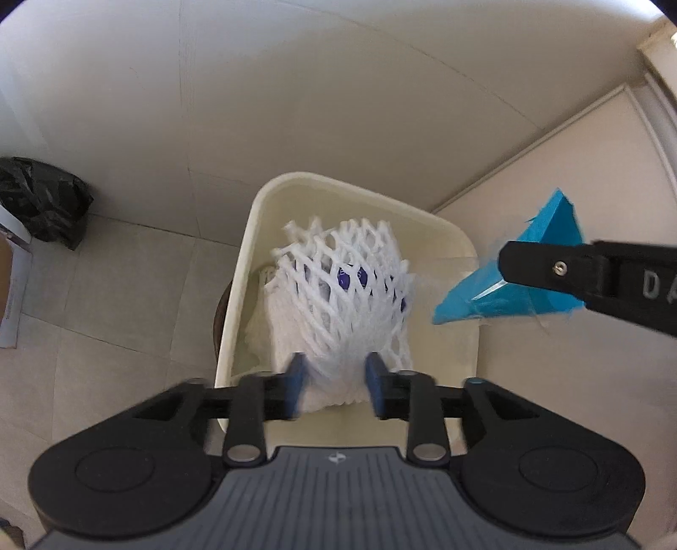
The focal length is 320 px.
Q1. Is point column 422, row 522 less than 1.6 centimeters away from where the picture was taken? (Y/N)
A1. N

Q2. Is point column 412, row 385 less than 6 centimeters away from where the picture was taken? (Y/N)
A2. N

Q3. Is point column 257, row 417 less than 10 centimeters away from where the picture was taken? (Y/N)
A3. Y

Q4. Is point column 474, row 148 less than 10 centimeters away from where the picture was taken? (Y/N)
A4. N

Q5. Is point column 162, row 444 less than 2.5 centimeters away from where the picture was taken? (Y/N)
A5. N

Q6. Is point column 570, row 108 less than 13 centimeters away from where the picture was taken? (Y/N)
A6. N

